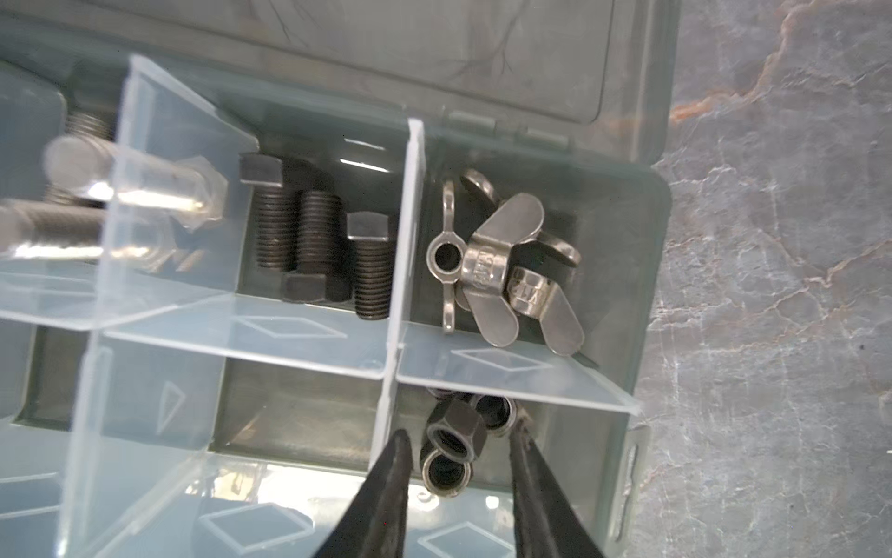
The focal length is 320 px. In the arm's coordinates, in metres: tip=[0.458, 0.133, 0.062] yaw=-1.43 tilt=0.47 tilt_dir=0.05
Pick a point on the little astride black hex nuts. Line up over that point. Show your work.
Little astride black hex nuts: at (447, 470)
Where the gripper would land: (450, 414)
Error right in the image ~ -0.001 m
Error up in the image ~ -0.029 m
Image right, in the arm's axes = (cos(yaw), sin(yaw)) = (cos(-1.43), sin(-1.43)) = (0.140, -0.990)
Image up, in the arm's axes = (-sin(yaw), cos(yaw)) = (0.990, 0.140)
Move = error right * image right + error up * image up = -0.001 * (0.140, -0.990) + (-0.029) * (0.990, 0.140) = (-0.029, -0.003) m
Target = tip + move = (0.458, 0.133) + (-0.029, -0.003) = (0.429, 0.130) m
Distance to move = sqrt((-0.029)**2 + (-0.003)**2) = 0.029 m
Already lined up (within 0.02 m)? 0.029 >= 0.02, so no
